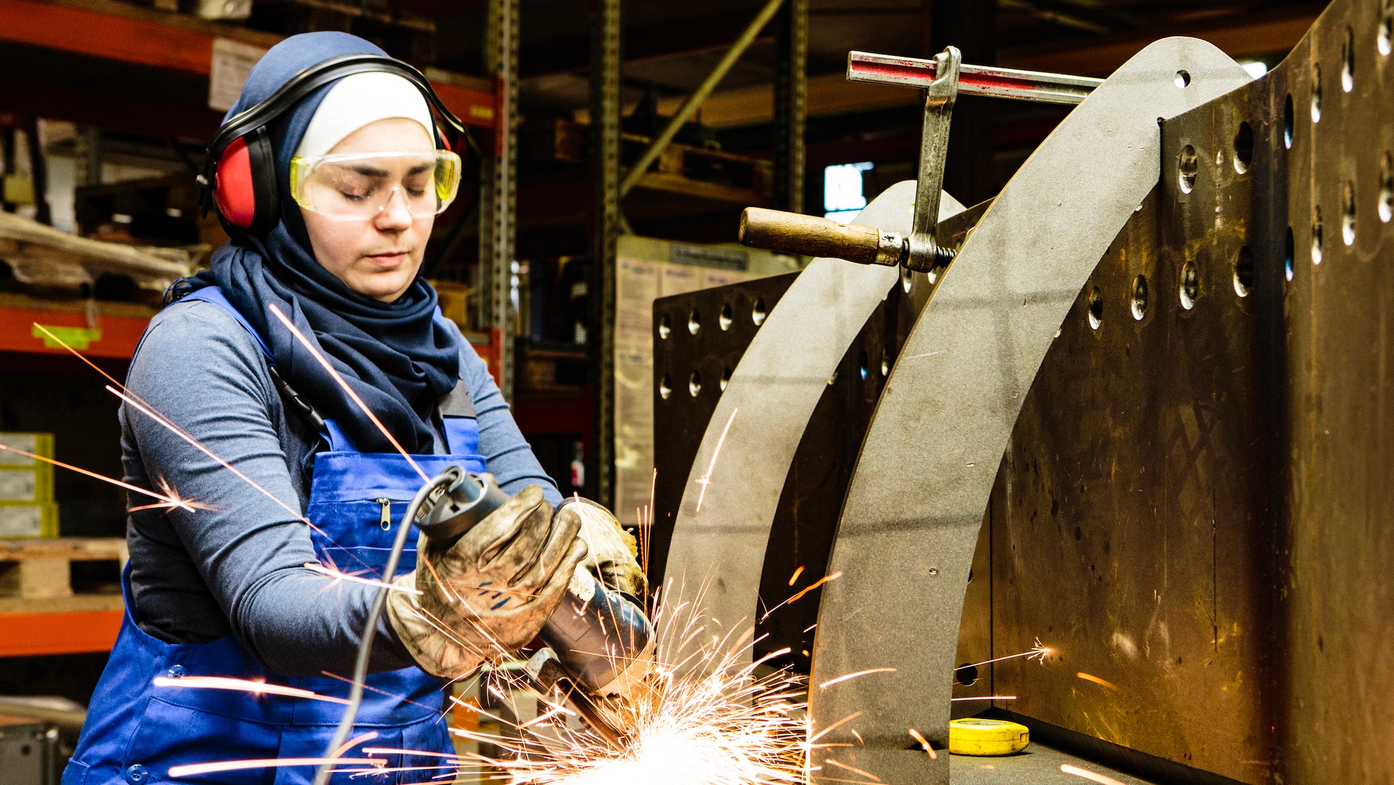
At full length, the safety glasses @ (x=375, y=183) measures close to 0.5 ft.
For the angle grinder @ (x=577, y=625) versus the leather work glove @ (x=487, y=587), the deeper object is the angle grinder.
Along the camera's viewing axis, the safety glasses @ (x=375, y=183) is 5.4 ft out.
Measured point to point, the leather work glove @ (x=487, y=587) and the safety glasses @ (x=375, y=183) are 1.7 ft apart.
